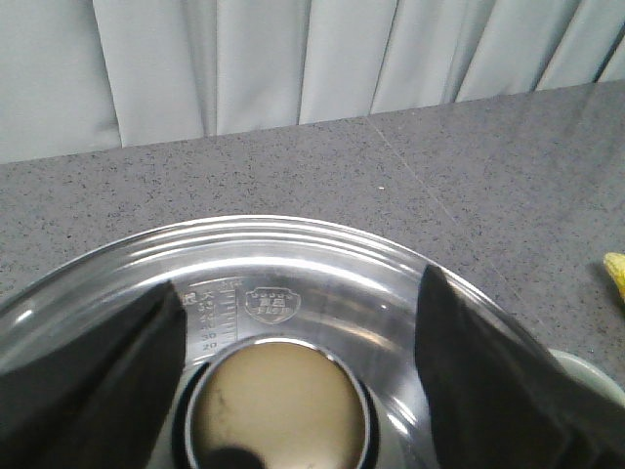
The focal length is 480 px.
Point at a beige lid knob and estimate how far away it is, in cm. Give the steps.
Position in the image: (278, 405)
Opposite edges: (195, 405), (360, 405)
Apparent size = 360 - 195 = 165 px
Actual size: about 3.8 cm
Distance from the camera = focal length * actual size / apparent size = 480 * 3.8 / 165 = 11.1 cm
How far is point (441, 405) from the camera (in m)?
0.097
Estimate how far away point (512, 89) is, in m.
0.653
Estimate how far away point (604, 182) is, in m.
0.525
